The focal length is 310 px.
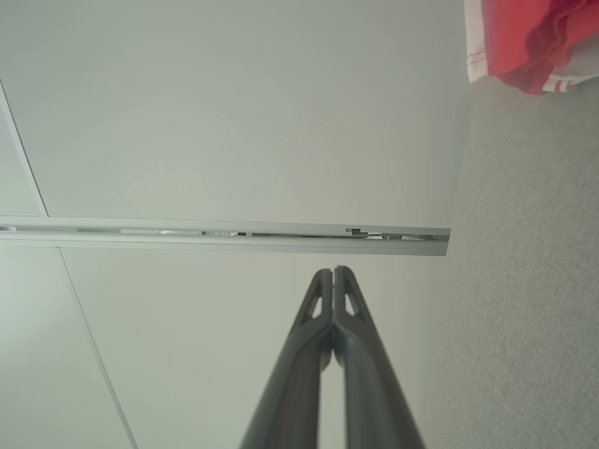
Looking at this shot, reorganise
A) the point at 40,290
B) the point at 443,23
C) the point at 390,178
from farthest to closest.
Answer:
the point at 40,290 > the point at 390,178 > the point at 443,23

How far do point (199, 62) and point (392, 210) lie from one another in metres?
0.47

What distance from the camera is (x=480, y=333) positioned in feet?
0.98

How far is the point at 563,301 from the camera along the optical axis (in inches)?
7.15

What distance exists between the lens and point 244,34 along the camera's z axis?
535 millimetres

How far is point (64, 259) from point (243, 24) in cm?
64.3

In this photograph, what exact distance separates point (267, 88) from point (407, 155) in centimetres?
29.8

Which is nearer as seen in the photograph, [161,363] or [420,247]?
[420,247]

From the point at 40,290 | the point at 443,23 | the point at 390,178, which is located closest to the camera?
the point at 443,23

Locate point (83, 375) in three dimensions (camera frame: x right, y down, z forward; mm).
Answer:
(-599, 421, 894)

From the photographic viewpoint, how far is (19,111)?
616mm

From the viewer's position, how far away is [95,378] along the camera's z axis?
89.5cm

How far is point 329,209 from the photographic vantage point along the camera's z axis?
0.66m

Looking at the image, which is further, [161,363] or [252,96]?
[161,363]

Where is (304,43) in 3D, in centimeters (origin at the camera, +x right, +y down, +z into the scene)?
(0.9, -31.8, 53.7)

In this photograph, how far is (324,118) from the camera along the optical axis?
0.59m

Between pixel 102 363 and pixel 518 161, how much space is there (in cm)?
104.3

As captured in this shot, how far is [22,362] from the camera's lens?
0.89 metres

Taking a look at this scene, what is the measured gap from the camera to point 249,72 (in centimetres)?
55.9

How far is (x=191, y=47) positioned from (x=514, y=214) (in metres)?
0.57

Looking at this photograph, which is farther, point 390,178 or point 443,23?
point 390,178

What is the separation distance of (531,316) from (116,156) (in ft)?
2.34

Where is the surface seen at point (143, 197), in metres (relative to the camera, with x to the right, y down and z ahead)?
(-0.324, -0.056, 0.671)
